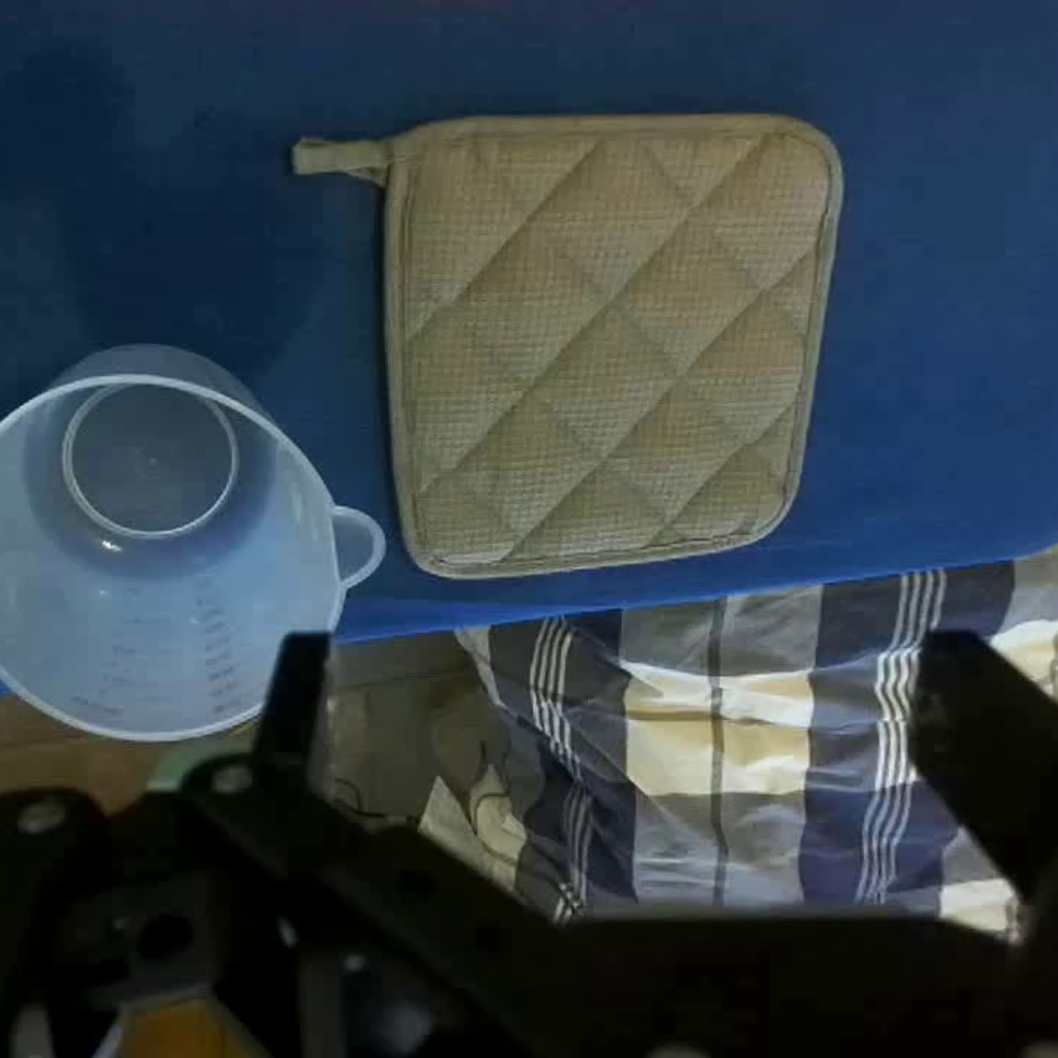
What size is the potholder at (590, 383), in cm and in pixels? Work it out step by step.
Actual span ≈ 21.2 cm
Opposite edges: (561, 118), (611, 565)
Apparent span = sqrt((611 - 561)^2 + (565 - 118)^2) = 450 px
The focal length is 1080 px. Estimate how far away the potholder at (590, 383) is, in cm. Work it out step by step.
Distance = focal length * actual span / apparent span = 1080 * 21.2 / 450 = 50.9 cm
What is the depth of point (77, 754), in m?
1.56
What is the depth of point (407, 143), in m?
0.44
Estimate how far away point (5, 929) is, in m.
0.09
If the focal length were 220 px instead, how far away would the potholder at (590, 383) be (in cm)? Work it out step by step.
Distance = focal length * actual span / apparent span = 220 * 21.2 / 450 = 10.4 cm
